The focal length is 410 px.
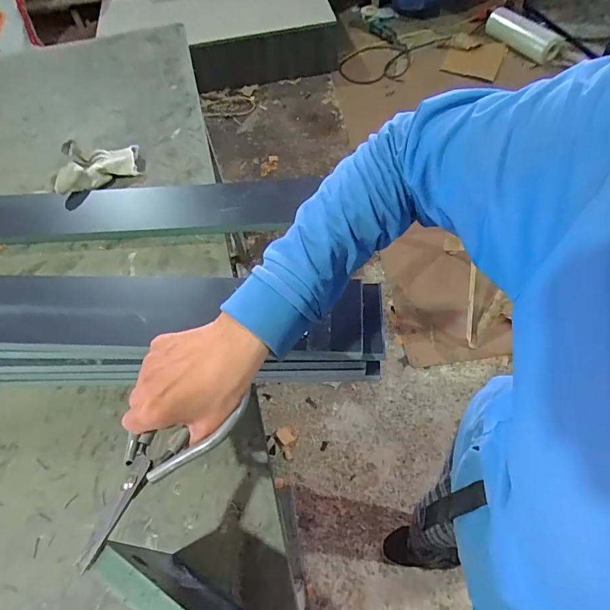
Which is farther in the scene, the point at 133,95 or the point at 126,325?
the point at 133,95

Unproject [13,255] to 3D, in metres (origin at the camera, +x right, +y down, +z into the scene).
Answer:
(-0.445, -0.077, 0.639)

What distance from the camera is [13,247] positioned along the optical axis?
2.111 ft

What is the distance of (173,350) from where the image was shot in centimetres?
32.6

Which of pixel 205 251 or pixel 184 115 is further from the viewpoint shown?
pixel 184 115

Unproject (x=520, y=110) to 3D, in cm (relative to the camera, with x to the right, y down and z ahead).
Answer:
(12.7, -11.5, 23.6)

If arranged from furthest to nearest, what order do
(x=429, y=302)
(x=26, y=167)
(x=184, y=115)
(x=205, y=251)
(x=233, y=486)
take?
(x=429, y=302) → (x=184, y=115) → (x=26, y=167) → (x=205, y=251) → (x=233, y=486)

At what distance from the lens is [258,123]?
86.71 inches

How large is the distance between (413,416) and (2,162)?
48.17 inches

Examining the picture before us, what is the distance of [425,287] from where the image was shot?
1.62m

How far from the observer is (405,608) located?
1.08m

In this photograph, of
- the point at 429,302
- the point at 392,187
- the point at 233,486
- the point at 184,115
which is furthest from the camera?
the point at 429,302

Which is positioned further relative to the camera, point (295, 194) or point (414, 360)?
point (414, 360)

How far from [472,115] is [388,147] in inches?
2.86

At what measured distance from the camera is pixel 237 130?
7.161 ft

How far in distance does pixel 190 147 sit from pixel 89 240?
0.801 ft

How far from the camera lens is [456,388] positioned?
1370 mm

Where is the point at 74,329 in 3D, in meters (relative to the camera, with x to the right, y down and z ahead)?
(-0.248, 0.026, 0.453)

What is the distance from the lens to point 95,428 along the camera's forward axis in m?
0.48

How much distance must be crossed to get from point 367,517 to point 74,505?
0.96m

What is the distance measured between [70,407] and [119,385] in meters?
0.06

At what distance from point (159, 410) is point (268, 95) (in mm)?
2440

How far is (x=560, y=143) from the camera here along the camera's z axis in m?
0.21
